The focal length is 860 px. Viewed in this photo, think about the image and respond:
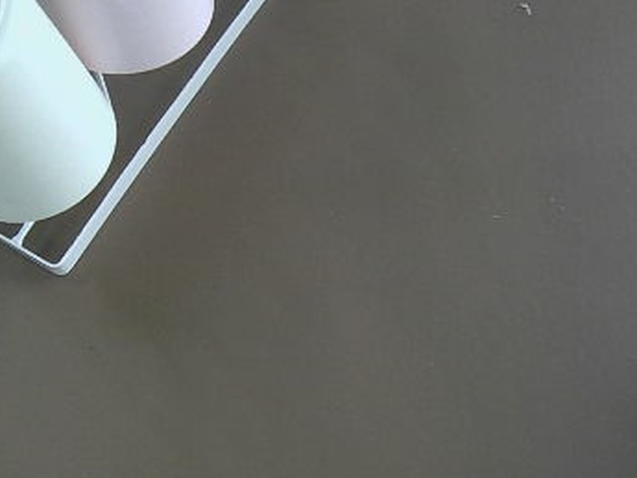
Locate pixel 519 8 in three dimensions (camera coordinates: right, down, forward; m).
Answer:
(0.112, -0.128, 0.487)

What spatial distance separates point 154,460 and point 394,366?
0.12m

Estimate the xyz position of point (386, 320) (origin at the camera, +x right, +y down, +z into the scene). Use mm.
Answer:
(34, 41, 427)

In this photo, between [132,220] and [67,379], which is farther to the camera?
[132,220]

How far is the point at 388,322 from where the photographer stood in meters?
0.43

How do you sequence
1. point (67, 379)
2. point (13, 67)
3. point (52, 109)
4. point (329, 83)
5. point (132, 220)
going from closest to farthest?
point (13, 67) → point (52, 109) → point (67, 379) → point (132, 220) → point (329, 83)

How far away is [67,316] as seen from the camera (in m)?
0.42

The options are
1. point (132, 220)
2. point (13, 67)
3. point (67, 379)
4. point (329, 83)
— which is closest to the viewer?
point (13, 67)

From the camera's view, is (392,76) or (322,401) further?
(392,76)

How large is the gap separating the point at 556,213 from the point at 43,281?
26.4 centimetres

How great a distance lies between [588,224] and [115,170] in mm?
246

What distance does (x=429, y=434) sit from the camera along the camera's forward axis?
409 mm

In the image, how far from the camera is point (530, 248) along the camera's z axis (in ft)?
1.45

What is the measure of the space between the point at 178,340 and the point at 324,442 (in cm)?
8.7

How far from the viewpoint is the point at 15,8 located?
0.959 ft

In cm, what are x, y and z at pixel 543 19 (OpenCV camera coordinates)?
(12.5, -12.1, 48.5)

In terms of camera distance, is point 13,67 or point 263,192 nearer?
point 13,67

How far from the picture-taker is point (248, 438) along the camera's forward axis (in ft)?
1.33

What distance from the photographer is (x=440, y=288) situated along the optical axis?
0.43 m

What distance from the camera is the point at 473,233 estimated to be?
1.454 ft

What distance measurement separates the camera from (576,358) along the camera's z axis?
0.42 meters

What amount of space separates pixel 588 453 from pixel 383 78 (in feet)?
0.72

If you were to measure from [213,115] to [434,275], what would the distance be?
5.67 inches
